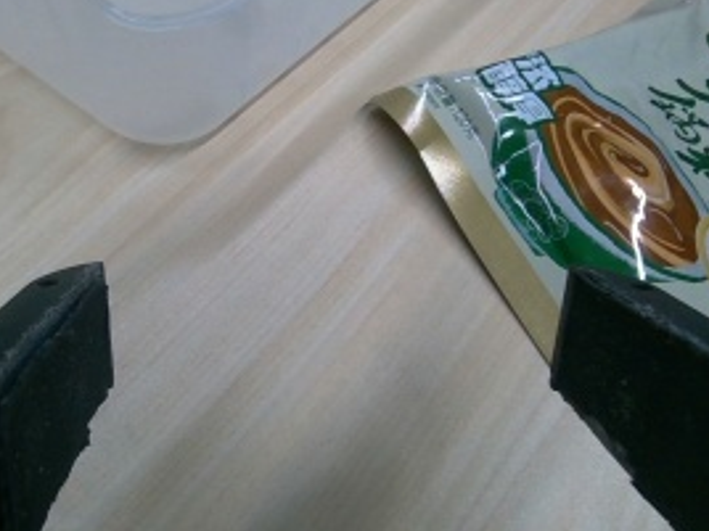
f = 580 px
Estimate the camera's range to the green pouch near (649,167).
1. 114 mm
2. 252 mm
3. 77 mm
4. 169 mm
4. 169 mm
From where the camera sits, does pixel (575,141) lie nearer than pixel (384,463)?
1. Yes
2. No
2. No
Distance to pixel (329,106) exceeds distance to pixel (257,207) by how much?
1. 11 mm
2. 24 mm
2. 24 mm
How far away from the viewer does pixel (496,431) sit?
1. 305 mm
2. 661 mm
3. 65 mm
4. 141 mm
4. 141 mm
